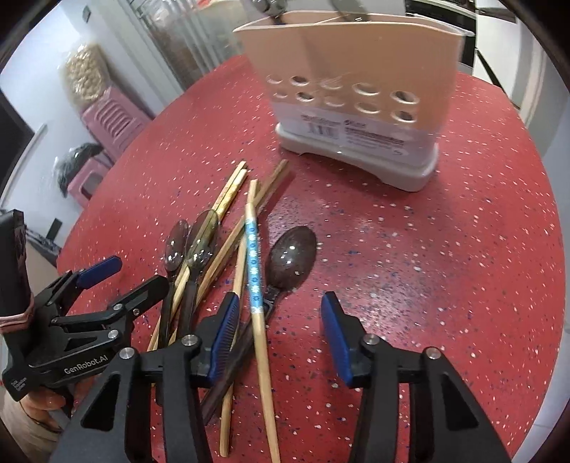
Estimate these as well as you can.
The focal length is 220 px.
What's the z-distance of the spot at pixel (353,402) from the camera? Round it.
4 in
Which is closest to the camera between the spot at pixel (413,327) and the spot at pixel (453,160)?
the spot at pixel (413,327)
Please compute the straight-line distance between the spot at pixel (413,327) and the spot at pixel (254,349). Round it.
4 in
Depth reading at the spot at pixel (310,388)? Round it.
5 in
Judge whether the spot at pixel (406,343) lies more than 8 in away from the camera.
no
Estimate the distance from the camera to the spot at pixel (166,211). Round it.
9 in
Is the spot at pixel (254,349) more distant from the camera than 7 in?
no
